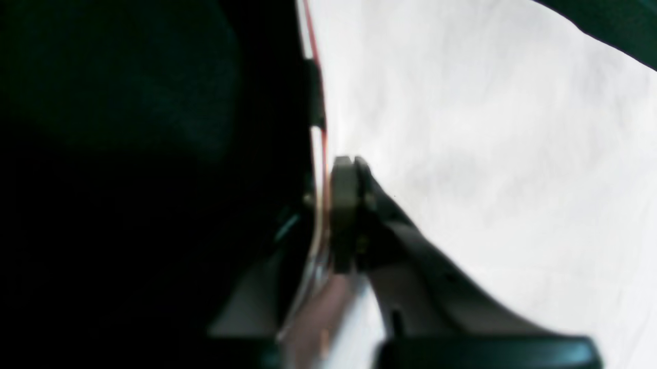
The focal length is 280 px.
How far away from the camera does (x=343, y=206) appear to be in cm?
9.7

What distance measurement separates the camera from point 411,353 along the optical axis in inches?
1.53

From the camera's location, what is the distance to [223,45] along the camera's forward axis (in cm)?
10.5

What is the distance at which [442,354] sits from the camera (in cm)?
3.8

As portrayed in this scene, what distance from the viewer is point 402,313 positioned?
7.3cm

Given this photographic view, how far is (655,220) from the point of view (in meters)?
0.152

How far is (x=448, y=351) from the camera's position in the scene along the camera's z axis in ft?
0.126
